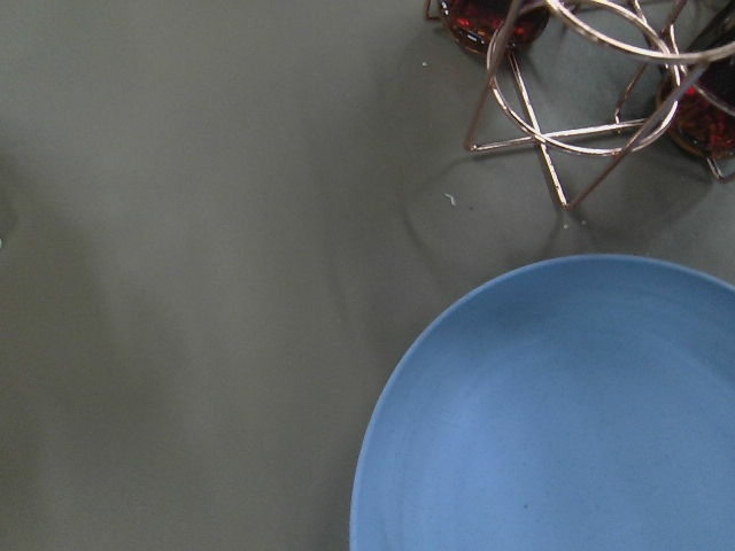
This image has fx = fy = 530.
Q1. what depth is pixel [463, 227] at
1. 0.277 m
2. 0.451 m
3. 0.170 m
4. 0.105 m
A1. 1. 0.277 m

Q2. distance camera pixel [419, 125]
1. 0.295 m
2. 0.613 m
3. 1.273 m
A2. 1. 0.295 m

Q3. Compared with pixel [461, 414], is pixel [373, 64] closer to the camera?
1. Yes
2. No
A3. 2. No

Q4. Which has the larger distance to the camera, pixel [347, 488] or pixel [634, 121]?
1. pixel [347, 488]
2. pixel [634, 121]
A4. 2. pixel [634, 121]

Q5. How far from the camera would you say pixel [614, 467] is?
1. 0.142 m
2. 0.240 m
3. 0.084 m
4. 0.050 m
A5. 2. 0.240 m

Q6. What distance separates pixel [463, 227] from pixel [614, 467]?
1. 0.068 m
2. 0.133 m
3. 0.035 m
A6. 2. 0.133 m

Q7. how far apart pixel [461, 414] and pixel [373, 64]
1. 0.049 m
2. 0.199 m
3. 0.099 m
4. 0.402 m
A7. 2. 0.199 m

